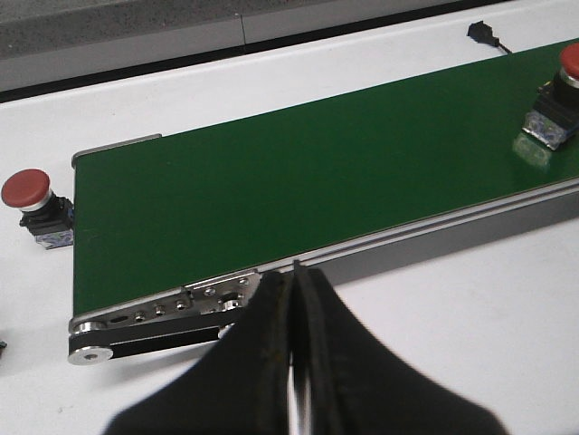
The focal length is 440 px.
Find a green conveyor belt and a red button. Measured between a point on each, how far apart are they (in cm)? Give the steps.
Green conveyor belt: at (194, 206), depth ~ 35.2 cm
Red button: at (27, 188), depth ~ 36.5 cm
Offset in the image plane ~ 13.9 cm
Depth offset = 36.5 - 35.2 = 1.3 cm
Distance = sqrt(offset in the image plane**2 + depth offset**2) = sqrt(13.9**2 + 1.3**2) = 14.0 cm
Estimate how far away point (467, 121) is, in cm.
38.5
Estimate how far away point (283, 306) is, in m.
0.096
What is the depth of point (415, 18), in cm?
59.2
